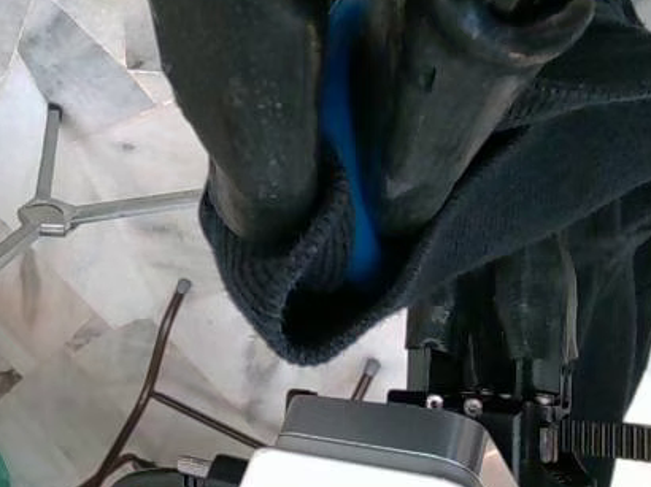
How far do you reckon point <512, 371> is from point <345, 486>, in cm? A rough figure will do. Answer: 8 cm
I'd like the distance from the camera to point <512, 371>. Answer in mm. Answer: 180 mm or so.
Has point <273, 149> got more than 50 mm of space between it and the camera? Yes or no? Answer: Yes
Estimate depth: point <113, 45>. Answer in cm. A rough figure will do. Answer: Depth: 98 cm.
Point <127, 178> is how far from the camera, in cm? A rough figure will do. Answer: Roughly 109 cm from the viewpoint.
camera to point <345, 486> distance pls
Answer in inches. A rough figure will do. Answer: Roughly 5 in from the viewpoint.
